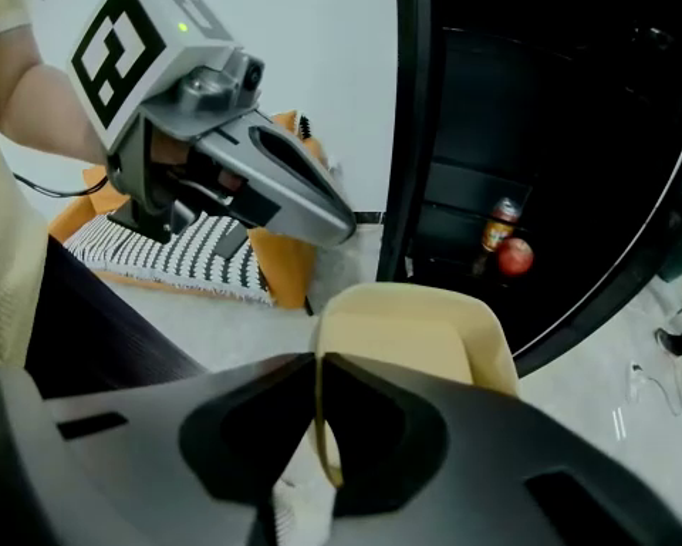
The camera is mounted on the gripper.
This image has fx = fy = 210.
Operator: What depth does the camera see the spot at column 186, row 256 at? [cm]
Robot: 60.2 centimeters
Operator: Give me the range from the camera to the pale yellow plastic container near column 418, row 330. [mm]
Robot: 172 millimeters
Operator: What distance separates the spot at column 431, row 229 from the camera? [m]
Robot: 0.625 meters
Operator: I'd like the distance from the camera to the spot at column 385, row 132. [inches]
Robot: 31.8 inches
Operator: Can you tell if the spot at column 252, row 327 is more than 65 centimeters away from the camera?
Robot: yes
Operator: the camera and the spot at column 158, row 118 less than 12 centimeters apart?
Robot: yes
